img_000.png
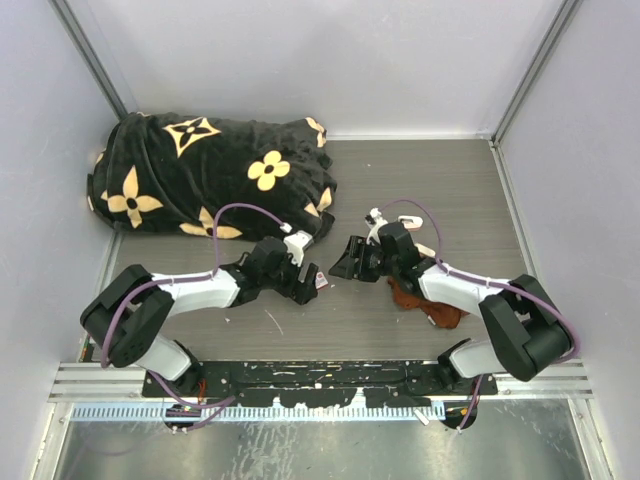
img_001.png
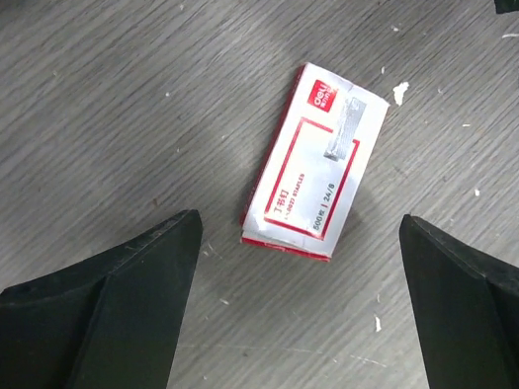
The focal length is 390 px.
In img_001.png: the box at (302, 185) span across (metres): 0.04
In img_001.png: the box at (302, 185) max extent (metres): 0.07
